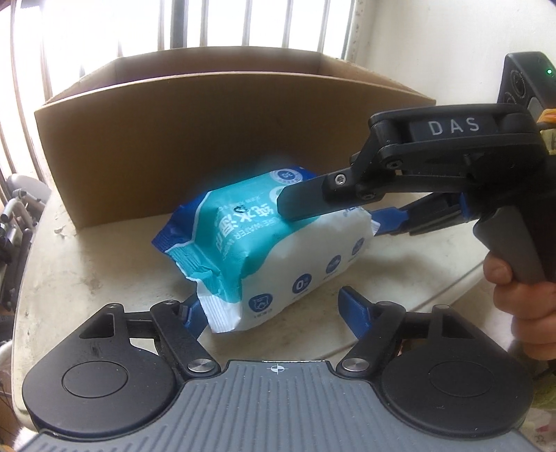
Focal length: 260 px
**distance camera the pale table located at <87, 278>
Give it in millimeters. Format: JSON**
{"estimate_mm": 181}

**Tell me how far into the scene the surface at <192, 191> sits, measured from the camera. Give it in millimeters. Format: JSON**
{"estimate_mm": 242}

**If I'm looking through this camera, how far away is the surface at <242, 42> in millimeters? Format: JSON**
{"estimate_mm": 594}

